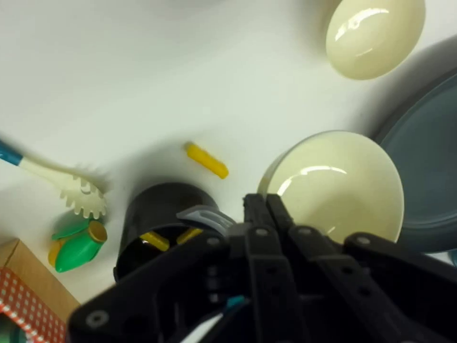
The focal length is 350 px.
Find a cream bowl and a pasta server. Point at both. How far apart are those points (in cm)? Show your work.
Cream bowl: pixel (338, 180), depth: about 18.2 cm
Pasta server: pixel (43, 172), depth: about 35.3 cm
Difference in the image plane: about 22.9 cm
Depth difference = 35.3 - 18.2 = 17.1 cm
Straight-line distance = sqrt(difference in the image plane^2 + depth difference^2) = sqrt(22.9^2 + 17.1^2) = 28.6 cm
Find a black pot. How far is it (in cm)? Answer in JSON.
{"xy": [150, 210], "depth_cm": 32.9}
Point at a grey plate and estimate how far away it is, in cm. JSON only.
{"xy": [448, 147], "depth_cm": 39.6}
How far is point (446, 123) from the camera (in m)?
0.379
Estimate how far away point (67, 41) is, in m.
0.294
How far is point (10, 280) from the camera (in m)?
0.346
